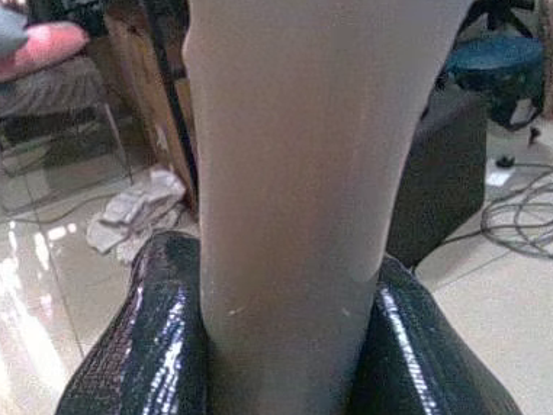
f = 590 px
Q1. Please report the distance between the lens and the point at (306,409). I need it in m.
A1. 0.072 metres.

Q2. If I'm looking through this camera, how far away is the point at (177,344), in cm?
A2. 6.3 centimetres.

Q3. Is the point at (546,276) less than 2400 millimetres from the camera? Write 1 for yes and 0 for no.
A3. 1

